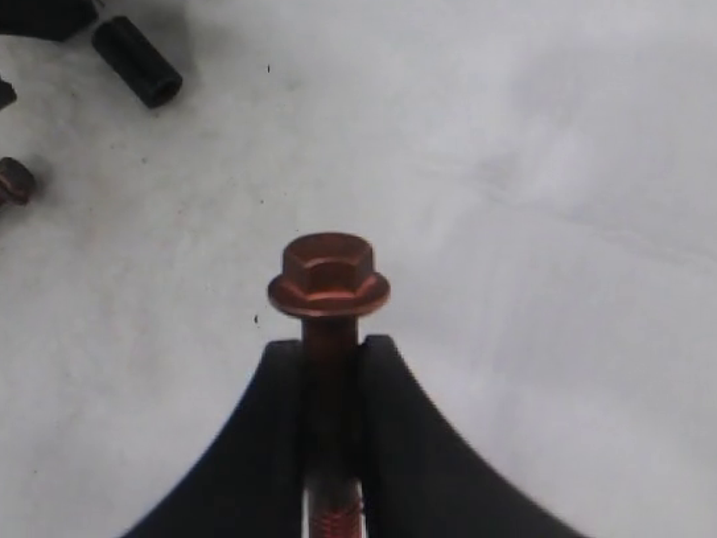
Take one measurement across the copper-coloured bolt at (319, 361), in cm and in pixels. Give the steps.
True span ≈ 3.9 cm
Edge pixels: (306, 479), (335, 234)
Span in pixels = √((335 − 306)² + (479 − 234)²) = 247 px
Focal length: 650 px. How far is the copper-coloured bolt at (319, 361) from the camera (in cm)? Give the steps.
Depth = focal length × true span ÷ span in pixels = 650 × 3.9 ÷ 247 = 10.3 cm
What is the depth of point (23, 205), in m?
0.25
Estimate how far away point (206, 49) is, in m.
0.27
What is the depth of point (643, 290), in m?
0.25
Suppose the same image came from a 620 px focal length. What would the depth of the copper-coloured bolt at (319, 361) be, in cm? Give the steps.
Depth = focal length × true span ÷ span in pixels = 620 × 3.9 ÷ 247 = 9.8 cm
